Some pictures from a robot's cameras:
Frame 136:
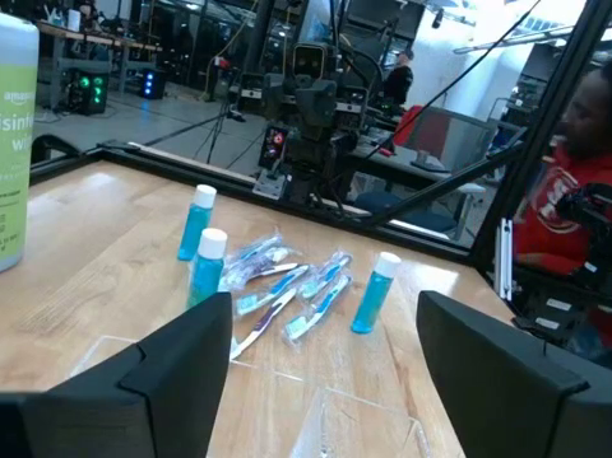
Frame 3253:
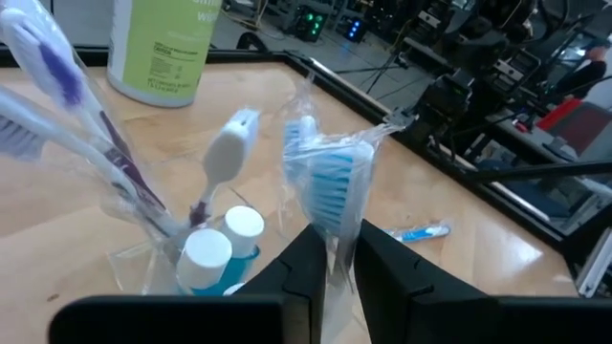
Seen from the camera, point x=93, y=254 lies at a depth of 217 millimeters.
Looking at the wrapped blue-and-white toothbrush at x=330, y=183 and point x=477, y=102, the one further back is point x=477, y=102.
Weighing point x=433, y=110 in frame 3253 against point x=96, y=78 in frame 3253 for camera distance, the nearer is point x=96, y=78 in frame 3253.
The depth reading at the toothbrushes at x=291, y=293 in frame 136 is 485 millimeters.
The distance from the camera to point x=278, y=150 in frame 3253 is 430 millimeters.
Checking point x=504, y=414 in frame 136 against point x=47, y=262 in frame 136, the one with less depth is point x=504, y=414 in frame 136.
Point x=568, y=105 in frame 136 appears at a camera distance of 691 millimeters.
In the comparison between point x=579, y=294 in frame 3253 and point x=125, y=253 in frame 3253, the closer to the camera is point x=125, y=253 in frame 3253.
